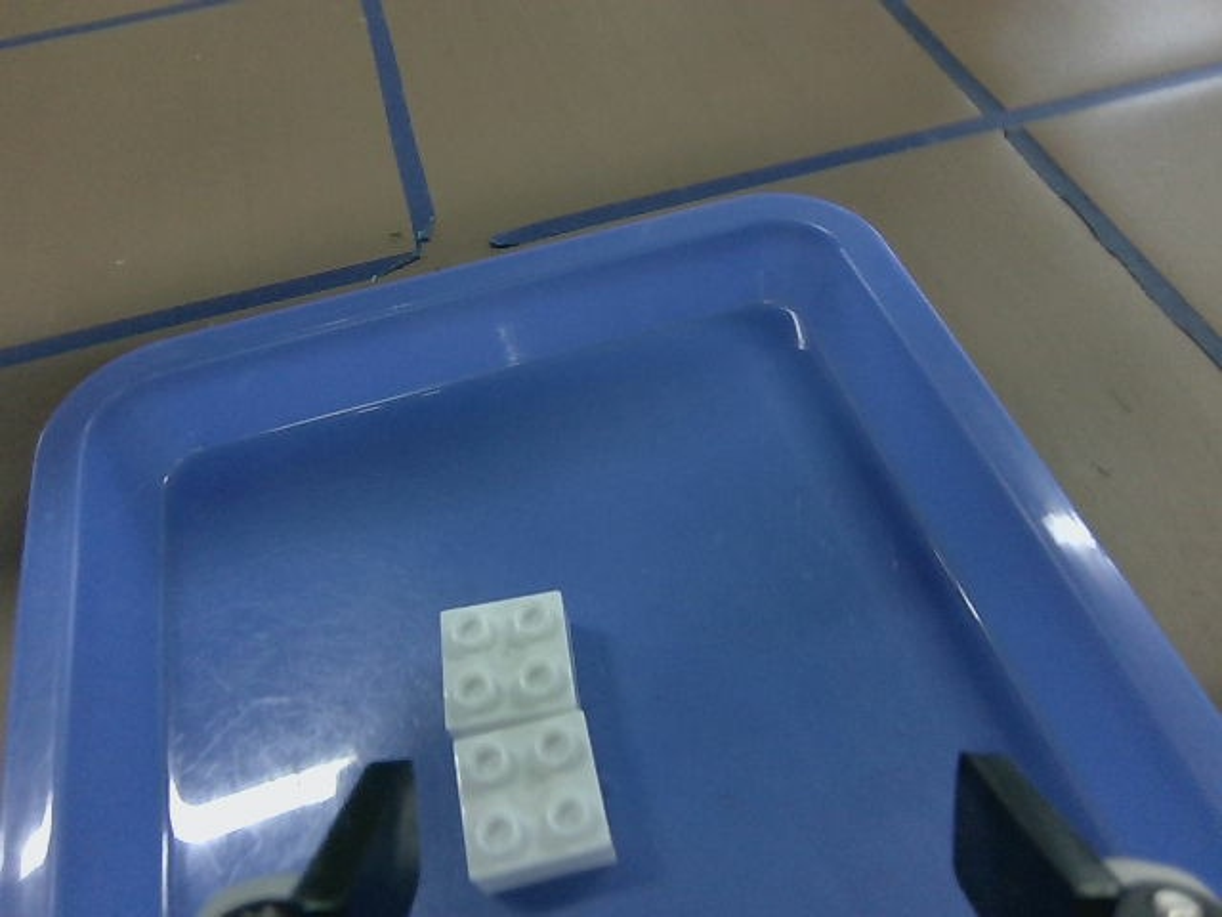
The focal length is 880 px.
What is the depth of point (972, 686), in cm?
22.8
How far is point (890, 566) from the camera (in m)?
0.249
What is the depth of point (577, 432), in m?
0.284
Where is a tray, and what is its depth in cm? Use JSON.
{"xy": [707, 421], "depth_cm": 28.3}
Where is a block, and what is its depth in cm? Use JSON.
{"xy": [527, 778], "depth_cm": 20.4}
